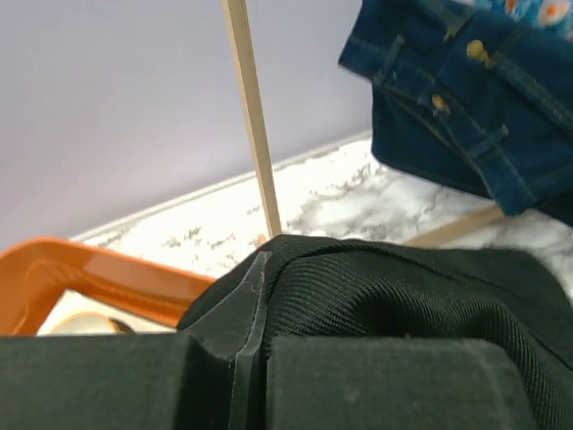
How far apart are pixel [5, 141] and the skirt at [399, 300] in real space, point to point?
69.5 centimetres
Pixel [414, 62] vs pixel [257, 229], which is nearer the lens?
pixel [414, 62]
the skirt at [399, 300] vs pixel [43, 32], which is further away
pixel [43, 32]
Tell me how far into the scene pixel [5, 141] sits, measured from the camera.
60.9 centimetres
